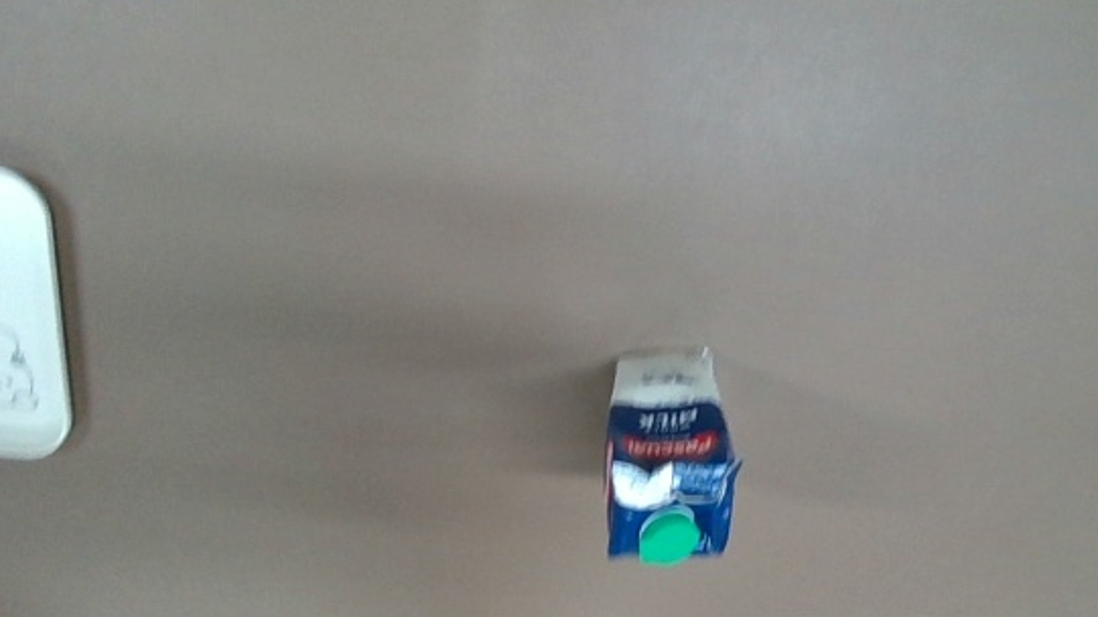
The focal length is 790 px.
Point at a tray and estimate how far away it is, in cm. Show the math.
Position in the image: (21, 321)
Edges: (31, 181), (31, 459)
Apparent size = 459 - 181 = 278 px
Actual size: about 21.6 cm
Depth = focal length * actual size / apparent size = 790 * 21.6 / 278 = 61.4 cm
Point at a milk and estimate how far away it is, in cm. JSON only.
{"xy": [670, 459], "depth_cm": 44.2}
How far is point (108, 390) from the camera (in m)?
0.60
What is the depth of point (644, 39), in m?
0.54
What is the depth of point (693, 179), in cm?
56.8
